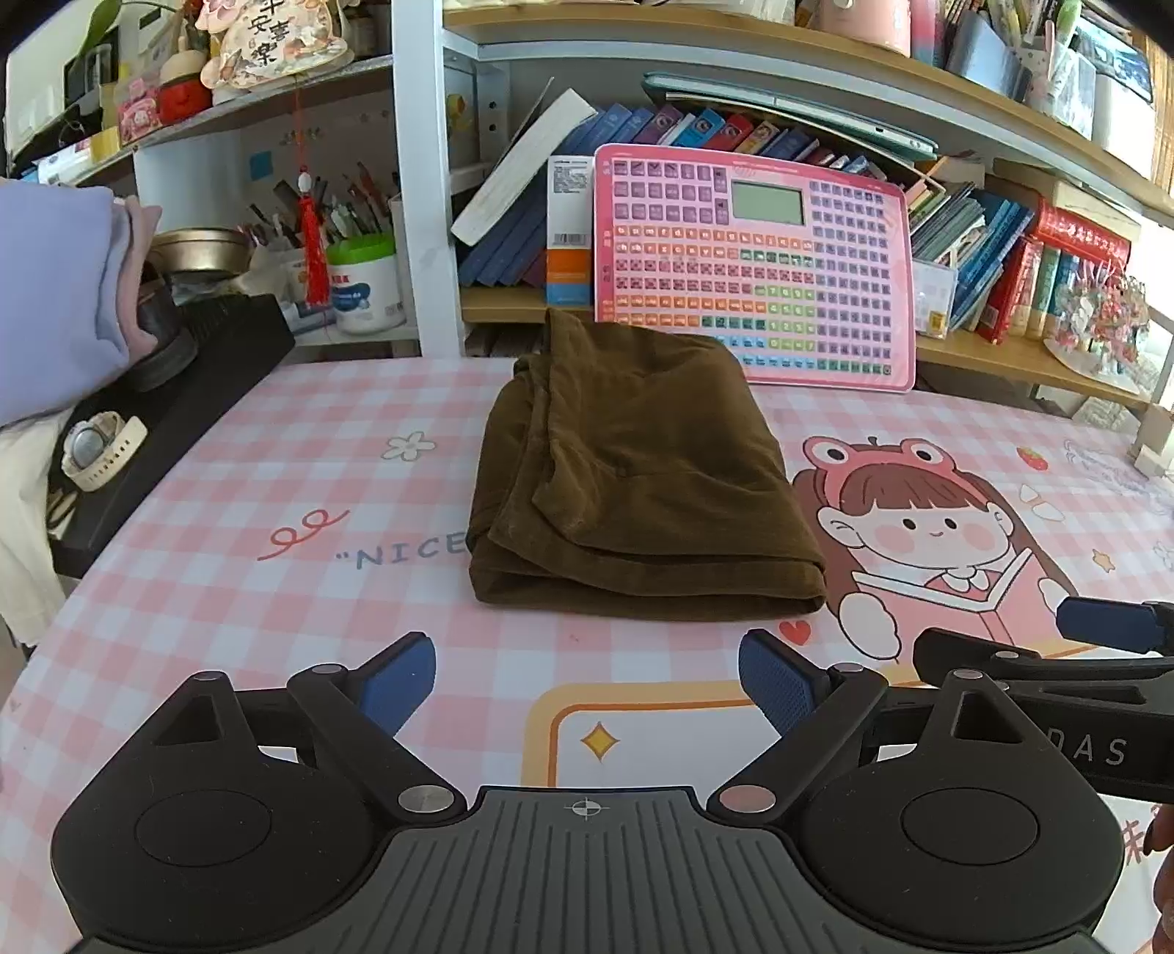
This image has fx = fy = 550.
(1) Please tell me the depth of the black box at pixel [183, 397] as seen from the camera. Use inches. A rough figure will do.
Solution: 15 in
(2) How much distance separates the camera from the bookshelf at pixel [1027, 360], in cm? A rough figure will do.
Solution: 49 cm
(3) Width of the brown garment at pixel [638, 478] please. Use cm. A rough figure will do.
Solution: 16 cm
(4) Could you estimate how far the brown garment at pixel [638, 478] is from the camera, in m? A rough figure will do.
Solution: 0.27 m
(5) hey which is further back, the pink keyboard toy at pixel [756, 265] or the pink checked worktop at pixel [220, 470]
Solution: The pink keyboard toy
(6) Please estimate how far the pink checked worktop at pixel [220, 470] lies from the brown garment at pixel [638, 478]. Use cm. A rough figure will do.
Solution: 32 cm
